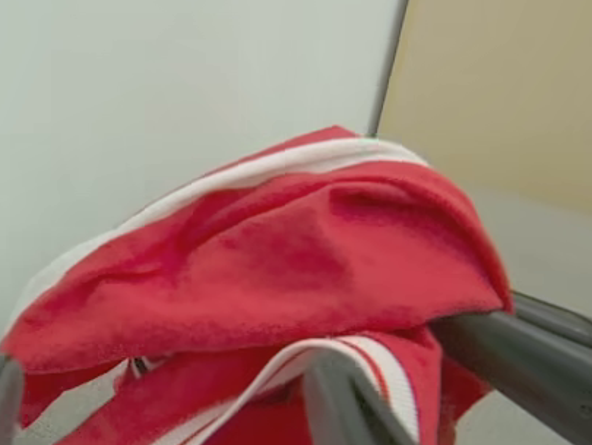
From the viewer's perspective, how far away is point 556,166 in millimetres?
1503

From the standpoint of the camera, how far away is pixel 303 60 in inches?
54.47

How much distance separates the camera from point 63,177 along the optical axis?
2.831 feet

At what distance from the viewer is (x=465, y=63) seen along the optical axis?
1.54m

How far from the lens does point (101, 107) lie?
896 millimetres

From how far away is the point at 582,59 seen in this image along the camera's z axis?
144.6cm

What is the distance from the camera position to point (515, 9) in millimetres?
1477

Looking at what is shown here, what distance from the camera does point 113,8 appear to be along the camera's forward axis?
2.860ft

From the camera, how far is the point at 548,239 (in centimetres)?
96.2
